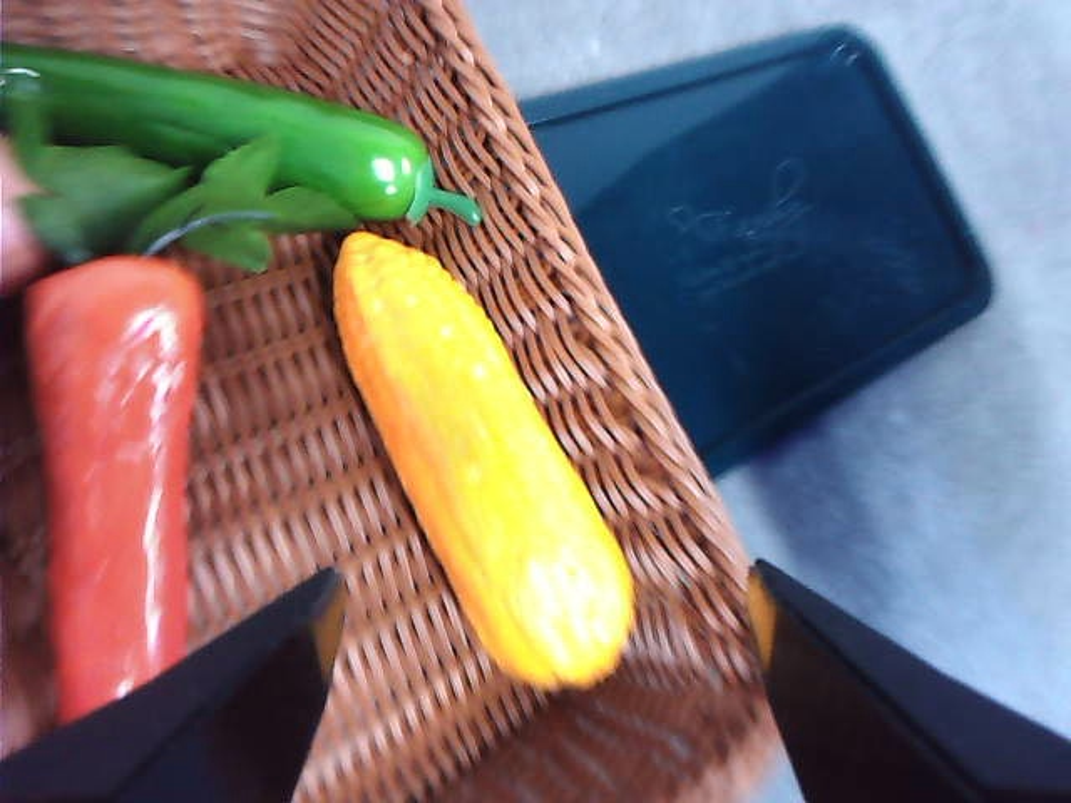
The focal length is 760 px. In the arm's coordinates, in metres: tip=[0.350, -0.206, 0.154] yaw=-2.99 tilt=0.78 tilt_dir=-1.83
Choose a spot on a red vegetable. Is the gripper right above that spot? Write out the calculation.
Red vegetable: pixel (109, 470)
Spot straight below the gripper: (408, 626)
Offset right in the image ≈ -0.079 m
Offset up in the image ≈ 0.032 m
Image right, in the arm's axes = (cos(yaw), sin(yaw)) = (cos(-2.99), sin(-2.99)) = (-0.989, -0.151)
Image up, in the arm's axes = (-sin(yaw), cos(yaw)) = (0.151, -0.989)
Move = offset right × image right + offset up × image up = -0.079 × (-0.989, -0.151) + 0.032 × (0.151, -0.989) = (0.083, -0.020) m
Goal = tip + move = (0.350, -0.206) + (0.083, -0.020) = (0.433, -0.226) m
Distance to move = √(0.083² + (-0.020)²) = 0.085 m
Lined up (within 0.02 m)? 0.085 ≥ 0.02, so no
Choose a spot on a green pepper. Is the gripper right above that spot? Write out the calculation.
Green pepper: pixel (220, 141)
Spot straight below the gripper: (408, 626)
Offset right in the image ≈ -0.067 m
Offset up in the image ≈ 0.123 m
Image right, in the arm's axes = (cos(yaw), sin(yaw)) = (cos(-2.99), sin(-2.99)) = (-0.989, -0.151)
Image up, in the arm's axes = (-sin(yaw), cos(yaw)) = (0.151, -0.989)
Move = offset right × image right + offset up × image up = -0.067 × (-0.989, -0.151) + 0.123 × (0.151, -0.989) = (0.085, -0.112) m
Goal = tip + move = (0.350, -0.206) + (0.085, -0.112) = (0.435, -0.318) m
Distance to move = √(0.085² + (-0.112)²) = 0.141 m
Lined up (within 0.02 m)? 0.141 ≥ 0.02, so no
